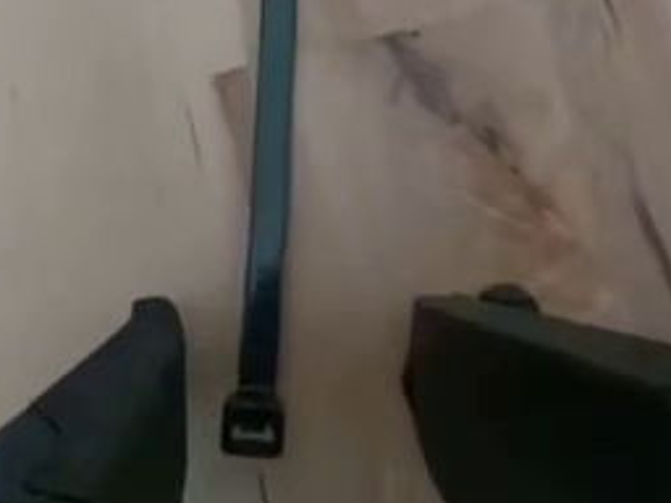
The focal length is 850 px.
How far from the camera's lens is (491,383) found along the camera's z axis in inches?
3.28

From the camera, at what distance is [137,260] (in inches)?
3.76

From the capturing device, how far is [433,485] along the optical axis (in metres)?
0.096

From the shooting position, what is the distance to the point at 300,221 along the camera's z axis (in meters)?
0.095

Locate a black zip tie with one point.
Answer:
(276, 19)

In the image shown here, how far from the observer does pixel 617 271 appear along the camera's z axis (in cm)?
9.3

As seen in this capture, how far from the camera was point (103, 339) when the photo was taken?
9.6 centimetres

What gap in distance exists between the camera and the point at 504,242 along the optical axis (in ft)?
0.309

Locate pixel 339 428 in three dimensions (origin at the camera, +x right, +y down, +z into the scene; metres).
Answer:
(0.000, 0.019, 0.096)

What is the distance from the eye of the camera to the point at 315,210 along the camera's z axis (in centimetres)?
9.5
